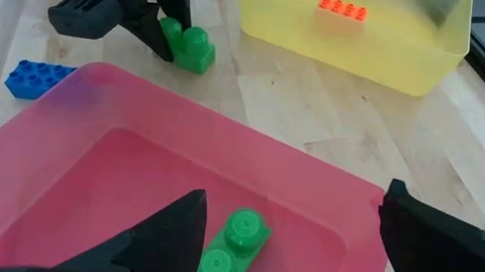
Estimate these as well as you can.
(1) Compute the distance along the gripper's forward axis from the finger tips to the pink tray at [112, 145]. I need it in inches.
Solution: 6.7 in
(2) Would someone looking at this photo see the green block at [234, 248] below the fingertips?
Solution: Yes
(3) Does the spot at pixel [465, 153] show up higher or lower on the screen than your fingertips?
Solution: Higher
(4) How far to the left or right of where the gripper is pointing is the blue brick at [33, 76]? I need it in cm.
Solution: 22.1 cm to the left
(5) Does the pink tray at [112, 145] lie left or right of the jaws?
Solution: Left
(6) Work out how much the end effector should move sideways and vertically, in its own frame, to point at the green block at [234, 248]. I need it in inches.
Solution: 1.1 in to the left, then 3.3 in down
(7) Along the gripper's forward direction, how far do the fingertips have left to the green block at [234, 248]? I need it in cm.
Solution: 8.1 cm
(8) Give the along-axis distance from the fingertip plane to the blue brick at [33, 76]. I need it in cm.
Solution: 20.3 cm
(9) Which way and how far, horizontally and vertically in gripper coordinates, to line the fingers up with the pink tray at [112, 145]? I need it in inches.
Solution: 5.5 in to the left, then 1.7 in down
